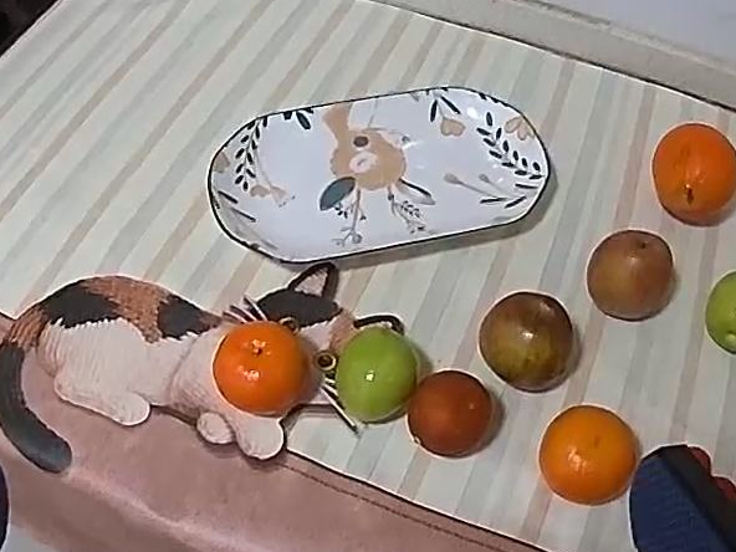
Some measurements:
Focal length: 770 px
**Someone mistakenly called the smaller of these two the bigger one. Which did they call bigger, the small orange located at (257,363) or the oval patterned plate located at (444,162)?**
The small orange.

**Suppose a drawer is sized exactly for the oval patterned plate located at (444,162). Could the small orange located at (257,363) go in it?**
Yes.

**If air were blown at the small orange located at (257,363) from the photo's middle outward, which way would the small orange located at (257,363) be pushed, right or left?**
Left.

